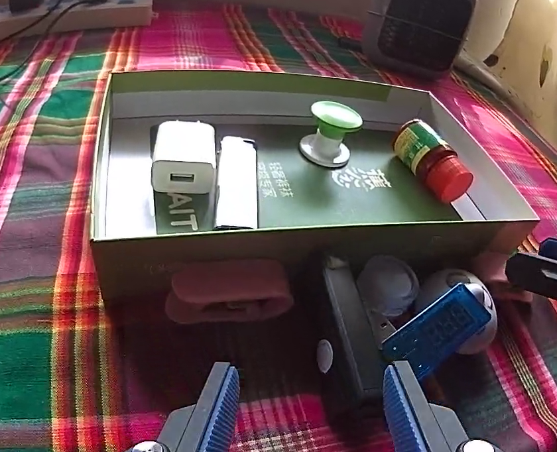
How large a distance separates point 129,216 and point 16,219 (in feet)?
0.208

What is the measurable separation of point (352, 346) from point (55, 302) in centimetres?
12.2

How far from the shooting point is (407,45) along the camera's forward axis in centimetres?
41.1

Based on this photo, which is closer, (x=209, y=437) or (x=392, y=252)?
(x=209, y=437)

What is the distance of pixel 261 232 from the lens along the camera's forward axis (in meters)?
0.155

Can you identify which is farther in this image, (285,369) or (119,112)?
(119,112)

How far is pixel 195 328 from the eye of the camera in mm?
160

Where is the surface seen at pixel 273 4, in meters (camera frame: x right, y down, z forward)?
(-0.012, -0.325, 0.535)

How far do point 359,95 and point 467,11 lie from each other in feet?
0.734

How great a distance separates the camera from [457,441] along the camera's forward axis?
7.3cm

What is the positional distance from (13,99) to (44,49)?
0.360 ft

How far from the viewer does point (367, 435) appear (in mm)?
140

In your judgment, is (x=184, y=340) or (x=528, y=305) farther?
(x=528, y=305)

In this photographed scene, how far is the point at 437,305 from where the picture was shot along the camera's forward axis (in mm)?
159

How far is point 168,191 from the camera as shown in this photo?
21.1cm

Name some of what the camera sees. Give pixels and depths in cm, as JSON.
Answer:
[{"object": "black block", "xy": [349, 341], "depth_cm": 13.8}]

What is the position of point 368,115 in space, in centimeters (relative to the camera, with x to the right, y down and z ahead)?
(6.9, -8.7, 30.6)

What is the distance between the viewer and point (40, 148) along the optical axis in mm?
219
